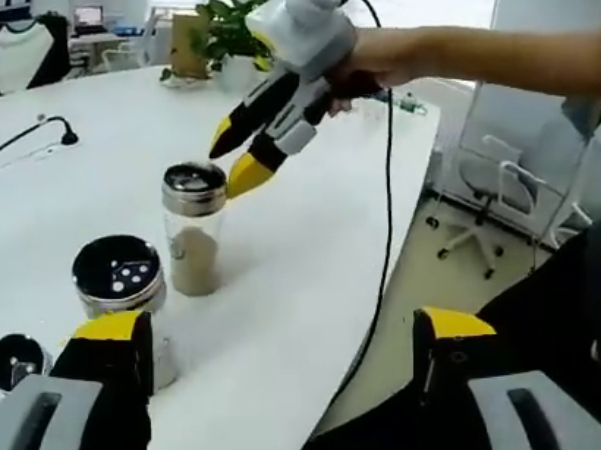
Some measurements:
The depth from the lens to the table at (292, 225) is 41 centimeters.
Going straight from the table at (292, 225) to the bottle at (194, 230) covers 19 centimeters.
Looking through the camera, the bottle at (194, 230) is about 24 centimeters away.
